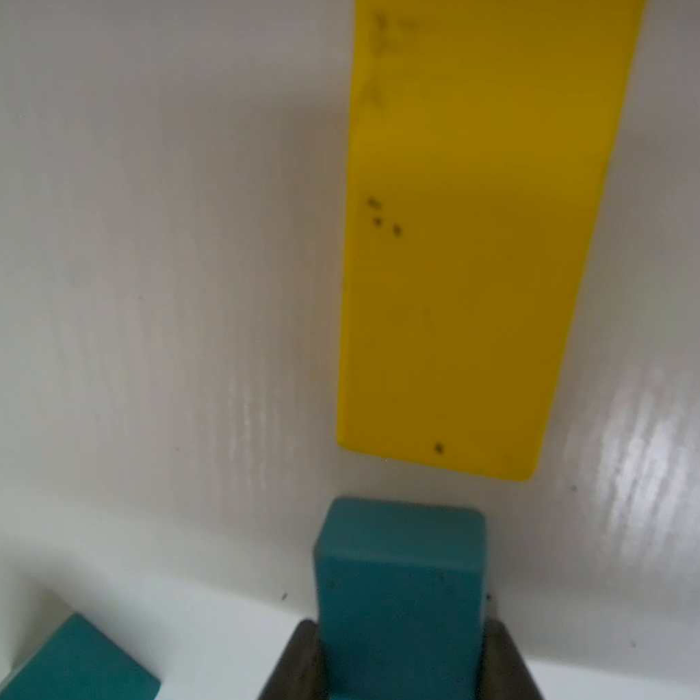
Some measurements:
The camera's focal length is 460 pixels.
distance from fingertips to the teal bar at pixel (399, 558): 1.3 inches
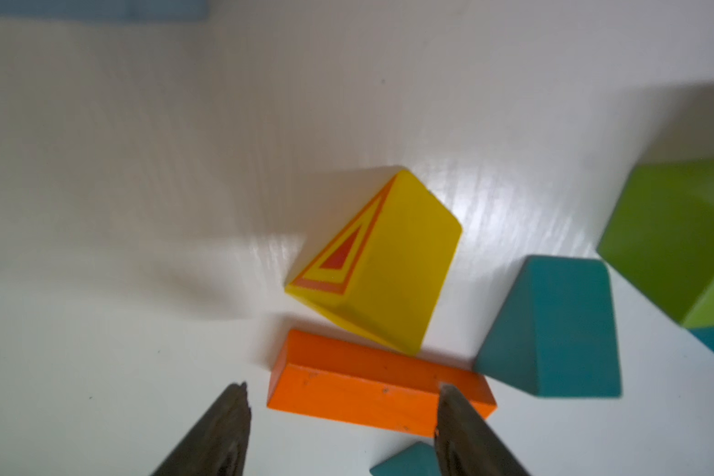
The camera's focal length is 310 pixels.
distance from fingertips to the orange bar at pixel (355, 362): 0.8 inches
